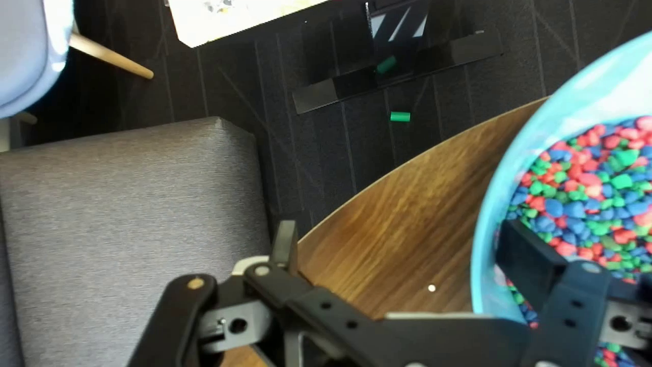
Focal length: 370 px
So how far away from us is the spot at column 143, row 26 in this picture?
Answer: The depth is 52.7 in.
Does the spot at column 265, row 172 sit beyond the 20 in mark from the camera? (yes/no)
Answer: Yes
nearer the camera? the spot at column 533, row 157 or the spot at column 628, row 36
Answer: The spot at column 533, row 157, it seems.
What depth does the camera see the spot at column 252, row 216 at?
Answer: It's about 40.7 in away.
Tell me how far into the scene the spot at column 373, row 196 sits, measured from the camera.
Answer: It's roughly 7.8 in from the lens.
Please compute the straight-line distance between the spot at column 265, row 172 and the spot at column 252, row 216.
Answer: I get 11.2 in.
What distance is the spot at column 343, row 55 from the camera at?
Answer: About 48.5 in.
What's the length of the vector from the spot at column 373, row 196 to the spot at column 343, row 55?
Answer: That's roughly 44.2 in.
